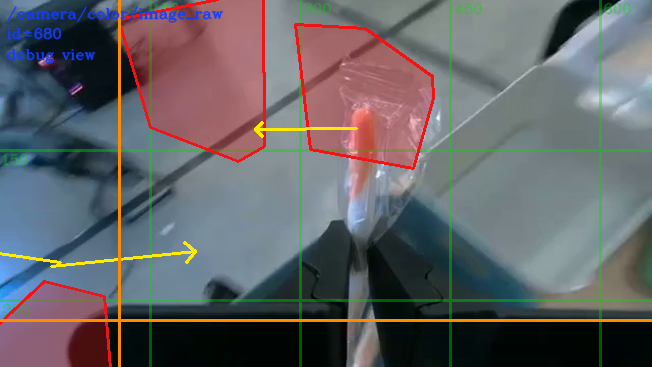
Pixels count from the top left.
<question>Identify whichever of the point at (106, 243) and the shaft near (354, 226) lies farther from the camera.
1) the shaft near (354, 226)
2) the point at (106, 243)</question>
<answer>2)</answer>
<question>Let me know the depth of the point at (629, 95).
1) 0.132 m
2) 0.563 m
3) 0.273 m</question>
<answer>3)</answer>
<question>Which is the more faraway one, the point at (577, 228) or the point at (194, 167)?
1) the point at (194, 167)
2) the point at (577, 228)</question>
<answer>1)</answer>
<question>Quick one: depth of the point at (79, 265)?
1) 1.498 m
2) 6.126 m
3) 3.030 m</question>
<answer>1)</answer>
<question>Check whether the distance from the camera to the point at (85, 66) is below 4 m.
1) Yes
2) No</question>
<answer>1)</answer>
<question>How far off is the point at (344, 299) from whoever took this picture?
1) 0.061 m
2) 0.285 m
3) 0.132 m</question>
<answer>1)</answer>
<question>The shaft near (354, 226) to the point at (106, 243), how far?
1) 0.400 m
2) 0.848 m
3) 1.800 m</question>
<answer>3)</answer>
